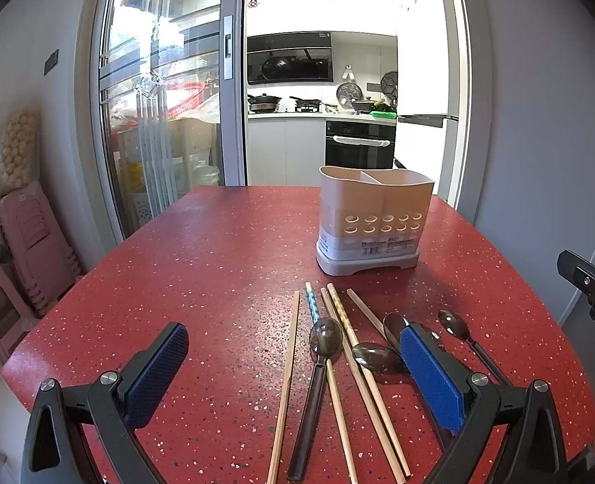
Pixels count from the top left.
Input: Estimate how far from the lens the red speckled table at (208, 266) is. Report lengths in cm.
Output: Approximately 35.6 cm.
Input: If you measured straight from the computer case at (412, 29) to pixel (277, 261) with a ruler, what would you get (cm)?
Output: I can't see the computer case here.
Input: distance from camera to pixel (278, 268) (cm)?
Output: It's about 35.3 cm away.
